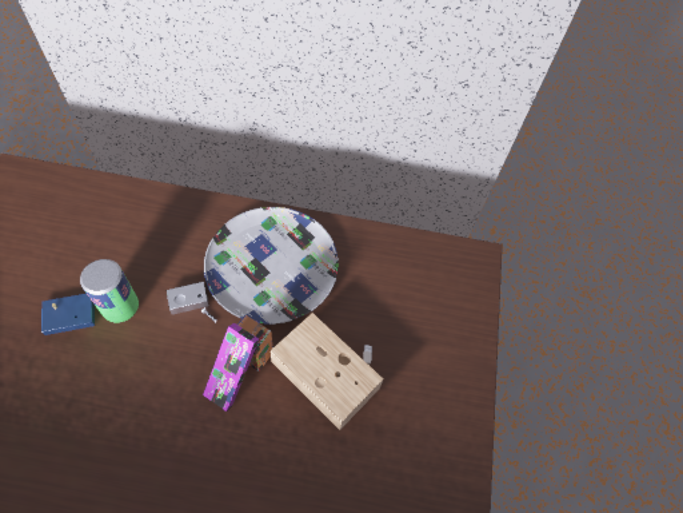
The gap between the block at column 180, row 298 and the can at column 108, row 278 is 0.053 meters.
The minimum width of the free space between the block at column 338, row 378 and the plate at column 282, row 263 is 0.017 meters.
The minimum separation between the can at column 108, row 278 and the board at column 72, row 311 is 0.013 meters.
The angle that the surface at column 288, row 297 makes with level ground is 0 deg.
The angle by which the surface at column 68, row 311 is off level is 1 deg.
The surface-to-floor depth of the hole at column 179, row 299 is 0.006 meters.
